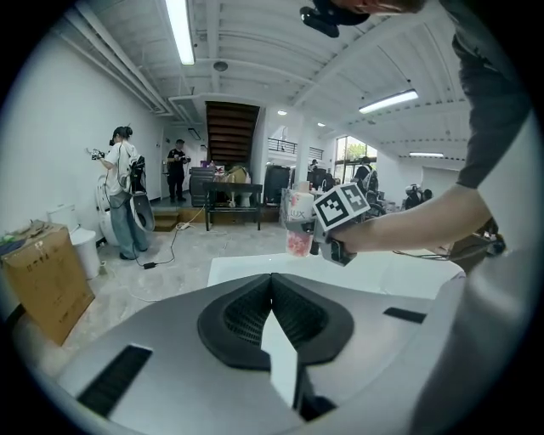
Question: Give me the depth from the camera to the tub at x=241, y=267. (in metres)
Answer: 0.505

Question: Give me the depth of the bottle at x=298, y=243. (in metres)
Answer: 0.338

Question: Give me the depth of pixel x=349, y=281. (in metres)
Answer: 0.531

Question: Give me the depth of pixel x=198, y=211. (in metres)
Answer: 2.309

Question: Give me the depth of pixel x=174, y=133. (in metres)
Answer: 2.832

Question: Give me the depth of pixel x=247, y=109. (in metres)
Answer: 2.423

